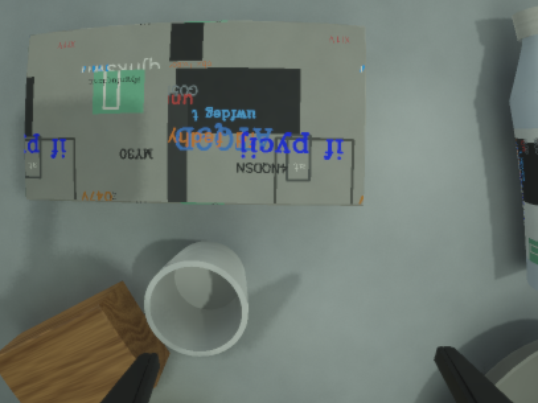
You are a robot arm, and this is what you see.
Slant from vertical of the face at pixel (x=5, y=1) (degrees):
90
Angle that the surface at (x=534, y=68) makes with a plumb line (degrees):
19
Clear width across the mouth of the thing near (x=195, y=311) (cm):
3.8
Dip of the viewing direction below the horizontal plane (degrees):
82
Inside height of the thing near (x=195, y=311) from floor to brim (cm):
4.0
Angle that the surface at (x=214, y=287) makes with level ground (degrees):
0
